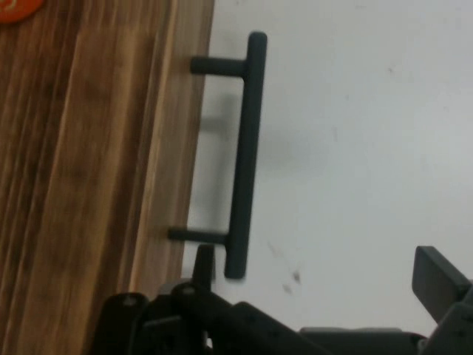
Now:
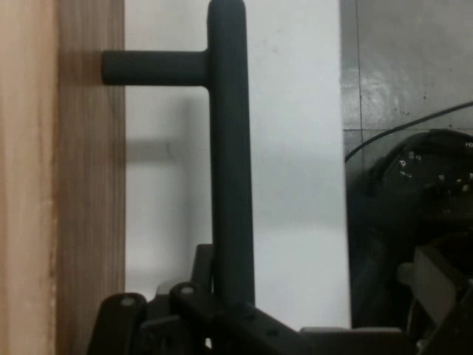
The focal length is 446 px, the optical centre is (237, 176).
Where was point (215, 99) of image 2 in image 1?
moved
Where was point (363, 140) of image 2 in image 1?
out of view
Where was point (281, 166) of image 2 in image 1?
out of view
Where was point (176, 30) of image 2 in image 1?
out of view
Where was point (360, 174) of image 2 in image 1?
out of view
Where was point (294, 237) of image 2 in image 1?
out of view
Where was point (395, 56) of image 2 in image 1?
out of view
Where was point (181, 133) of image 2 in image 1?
out of view
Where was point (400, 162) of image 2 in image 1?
out of view
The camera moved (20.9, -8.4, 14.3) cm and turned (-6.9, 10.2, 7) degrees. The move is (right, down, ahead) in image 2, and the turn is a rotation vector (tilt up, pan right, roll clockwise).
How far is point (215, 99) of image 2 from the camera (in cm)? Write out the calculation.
Match in image 1: it moved, so can't triangulate
Estimated depth ≈ 14.1 cm
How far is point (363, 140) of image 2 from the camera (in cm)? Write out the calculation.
Match in image 1: out of view, so can't triangulate
Estimated depth ≈ 86.5 cm
